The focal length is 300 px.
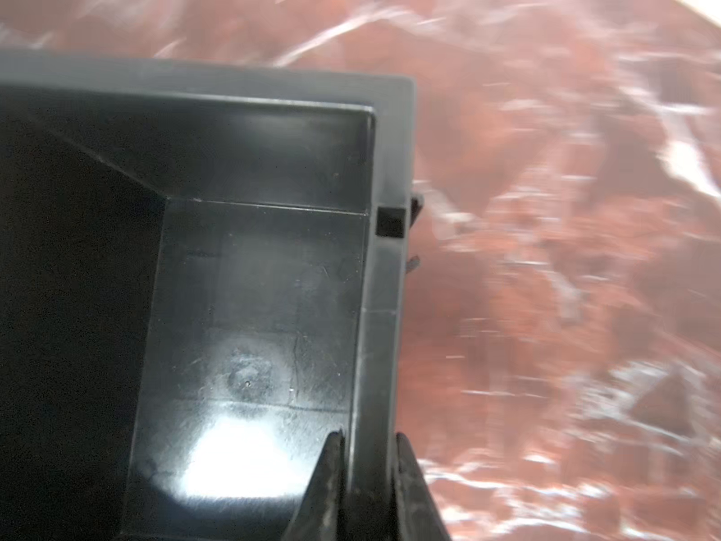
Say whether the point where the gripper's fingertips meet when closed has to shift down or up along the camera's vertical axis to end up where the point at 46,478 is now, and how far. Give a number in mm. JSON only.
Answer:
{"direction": "down", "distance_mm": 18}

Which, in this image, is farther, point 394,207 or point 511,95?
point 511,95

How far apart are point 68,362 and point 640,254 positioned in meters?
0.297

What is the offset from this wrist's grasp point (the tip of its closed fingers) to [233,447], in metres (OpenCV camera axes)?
(-0.058, 0.025, 0.046)

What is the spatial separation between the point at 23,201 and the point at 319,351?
0.376 ft

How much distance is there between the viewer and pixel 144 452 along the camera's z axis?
0.139 m

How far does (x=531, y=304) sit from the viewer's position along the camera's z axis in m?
0.183

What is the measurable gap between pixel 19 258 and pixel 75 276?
0.055 feet

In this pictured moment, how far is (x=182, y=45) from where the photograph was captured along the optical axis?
192 mm

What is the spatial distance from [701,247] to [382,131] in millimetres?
241

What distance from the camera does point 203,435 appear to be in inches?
5.53

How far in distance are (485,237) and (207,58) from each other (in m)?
0.202

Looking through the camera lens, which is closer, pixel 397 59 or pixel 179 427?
pixel 179 427

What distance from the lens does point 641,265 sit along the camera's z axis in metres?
0.188

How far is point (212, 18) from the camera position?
0.638ft

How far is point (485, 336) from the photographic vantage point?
18.0 cm

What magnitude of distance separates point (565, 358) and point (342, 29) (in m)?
0.237

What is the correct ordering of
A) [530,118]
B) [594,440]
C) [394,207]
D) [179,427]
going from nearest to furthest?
1. [394,207]
2. [179,427]
3. [594,440]
4. [530,118]

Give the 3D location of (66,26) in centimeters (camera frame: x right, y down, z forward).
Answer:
(-18.1, -14.1, 19.0)

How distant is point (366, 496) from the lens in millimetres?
67

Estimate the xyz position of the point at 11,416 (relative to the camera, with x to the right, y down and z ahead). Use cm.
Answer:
(-11.2, 4.4, 9.8)

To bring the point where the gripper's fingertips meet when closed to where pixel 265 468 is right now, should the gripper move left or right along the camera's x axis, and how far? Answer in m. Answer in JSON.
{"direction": "left", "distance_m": 0.043}

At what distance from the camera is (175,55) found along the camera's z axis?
191 mm

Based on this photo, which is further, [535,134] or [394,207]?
[535,134]

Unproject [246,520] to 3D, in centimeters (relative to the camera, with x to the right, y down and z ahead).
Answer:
(-5.1, 10.5, 13.6)

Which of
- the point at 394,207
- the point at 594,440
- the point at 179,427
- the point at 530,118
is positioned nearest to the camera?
the point at 394,207

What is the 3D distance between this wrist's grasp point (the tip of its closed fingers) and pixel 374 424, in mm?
30
